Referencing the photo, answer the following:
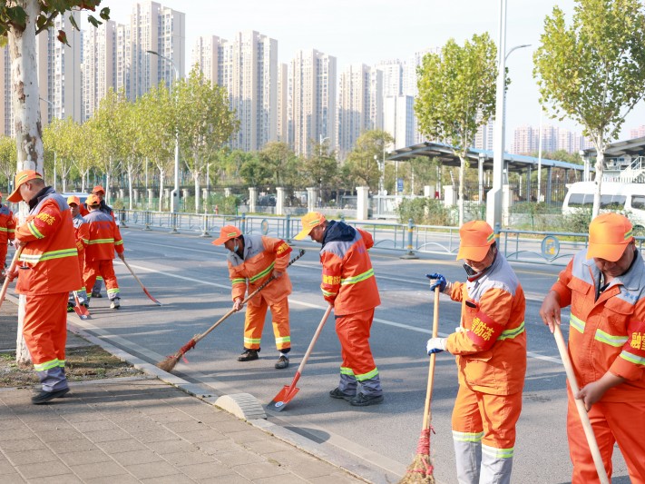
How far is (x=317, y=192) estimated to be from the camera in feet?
182

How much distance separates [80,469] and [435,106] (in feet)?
104

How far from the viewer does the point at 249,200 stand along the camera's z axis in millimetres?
55666

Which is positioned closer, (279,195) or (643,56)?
(643,56)

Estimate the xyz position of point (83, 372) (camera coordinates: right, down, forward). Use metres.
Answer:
(-2.23, 1.22, 7.13)

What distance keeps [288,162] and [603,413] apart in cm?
6650

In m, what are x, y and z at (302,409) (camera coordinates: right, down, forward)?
(-0.17, 1.41, 6.44)

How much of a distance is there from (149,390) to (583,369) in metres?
4.01

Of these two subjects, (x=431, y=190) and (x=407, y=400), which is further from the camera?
(x=431, y=190)

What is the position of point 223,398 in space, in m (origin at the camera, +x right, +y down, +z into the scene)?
(-0.79, 1.25, 6.12)

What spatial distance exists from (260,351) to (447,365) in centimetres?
213

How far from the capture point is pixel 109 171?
206 feet

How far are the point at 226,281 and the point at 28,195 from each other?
888 centimetres

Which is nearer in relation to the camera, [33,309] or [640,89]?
[33,309]

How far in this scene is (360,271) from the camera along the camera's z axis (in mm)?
6333

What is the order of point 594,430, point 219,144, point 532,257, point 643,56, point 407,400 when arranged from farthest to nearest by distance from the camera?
point 219,144, point 643,56, point 532,257, point 407,400, point 594,430

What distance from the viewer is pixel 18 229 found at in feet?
20.5

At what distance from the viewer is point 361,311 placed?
627 cm

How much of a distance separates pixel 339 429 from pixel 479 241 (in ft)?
8.16

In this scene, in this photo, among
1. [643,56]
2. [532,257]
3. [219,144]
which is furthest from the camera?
[219,144]

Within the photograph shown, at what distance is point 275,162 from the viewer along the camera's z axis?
68858 millimetres

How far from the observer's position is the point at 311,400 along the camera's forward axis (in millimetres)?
6722

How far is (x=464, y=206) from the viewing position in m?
35.2
